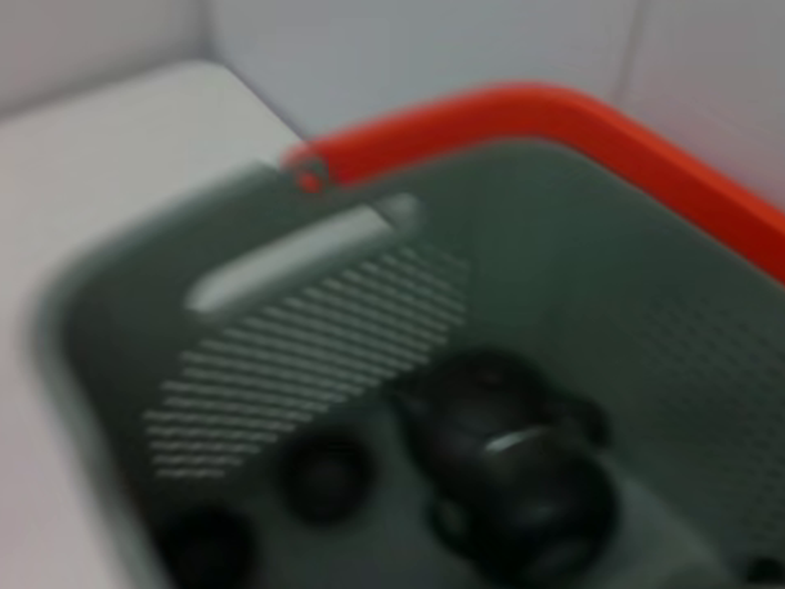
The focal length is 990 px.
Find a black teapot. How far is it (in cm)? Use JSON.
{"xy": [525, 504], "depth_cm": 43.1}
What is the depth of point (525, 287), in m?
0.501
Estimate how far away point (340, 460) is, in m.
0.494
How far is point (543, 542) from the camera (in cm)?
43.1
